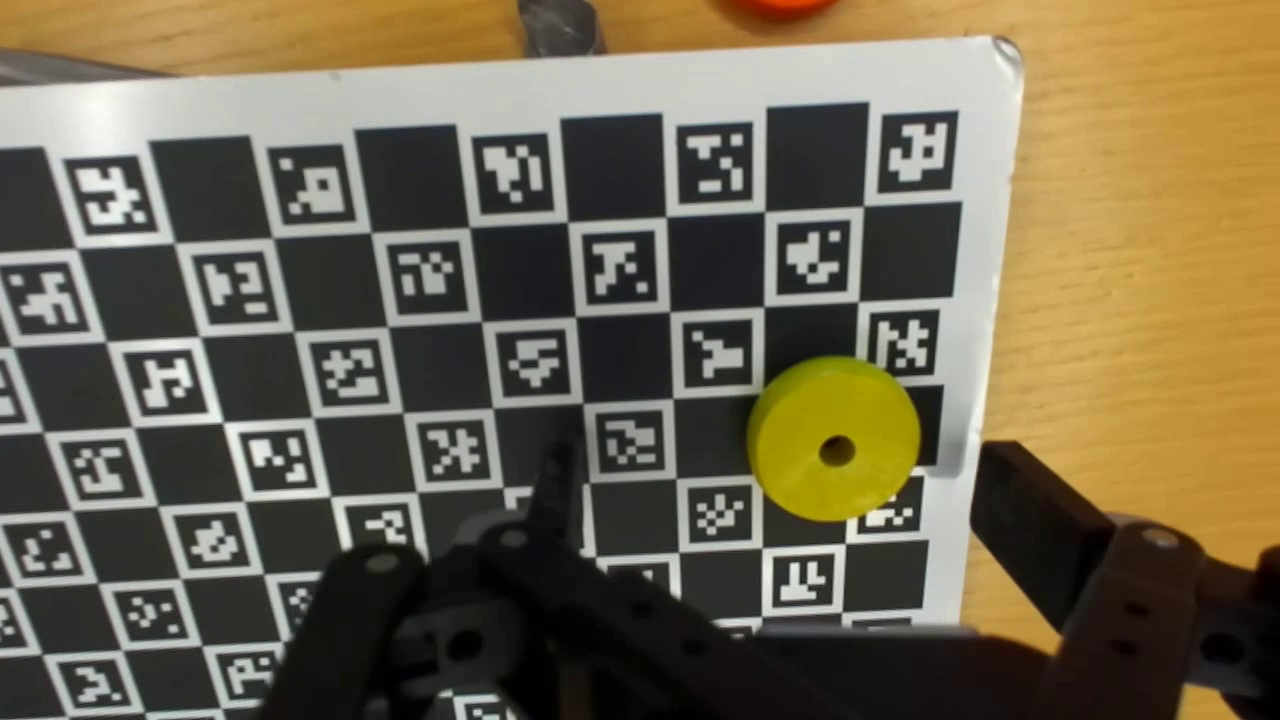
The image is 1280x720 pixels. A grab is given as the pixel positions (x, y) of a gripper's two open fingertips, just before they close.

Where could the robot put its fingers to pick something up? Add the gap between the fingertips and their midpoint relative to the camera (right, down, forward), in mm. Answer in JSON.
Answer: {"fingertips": [[711, 493], [948, 363]], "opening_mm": 59, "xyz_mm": [41, 15, 163]}

